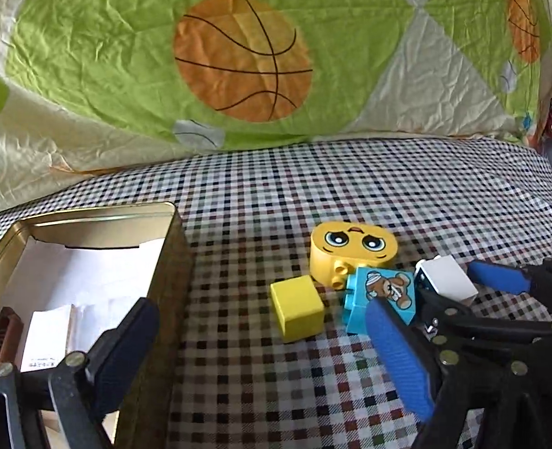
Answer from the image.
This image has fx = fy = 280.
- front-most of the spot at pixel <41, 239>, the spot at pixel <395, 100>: The spot at pixel <41, 239>
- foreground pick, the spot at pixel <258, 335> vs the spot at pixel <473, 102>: The spot at pixel <258, 335>
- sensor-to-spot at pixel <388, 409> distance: 4.8 inches
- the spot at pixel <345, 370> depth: 5.7 inches
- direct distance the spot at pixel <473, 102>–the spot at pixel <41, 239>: 24.9 inches
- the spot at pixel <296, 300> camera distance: 6.1 inches
